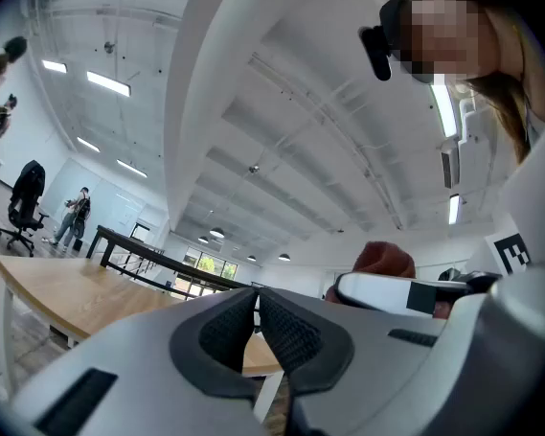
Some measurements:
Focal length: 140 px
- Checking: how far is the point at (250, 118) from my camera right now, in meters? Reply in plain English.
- The estimated depth of the point at (250, 118) from the camera is 2.485 m.
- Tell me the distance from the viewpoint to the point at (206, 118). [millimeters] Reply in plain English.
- The camera sees the point at (206, 118) at a depth of 1765 mm.
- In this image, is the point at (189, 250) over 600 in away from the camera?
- no
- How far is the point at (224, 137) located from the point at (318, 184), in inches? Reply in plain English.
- Taking depth into account, the point at (224, 137) and the point at (318, 184) are 102.1 in apart.
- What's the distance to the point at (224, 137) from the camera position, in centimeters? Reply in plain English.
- The point at (224, 137) sits 310.4 cm from the camera.
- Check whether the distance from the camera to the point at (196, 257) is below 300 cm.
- no
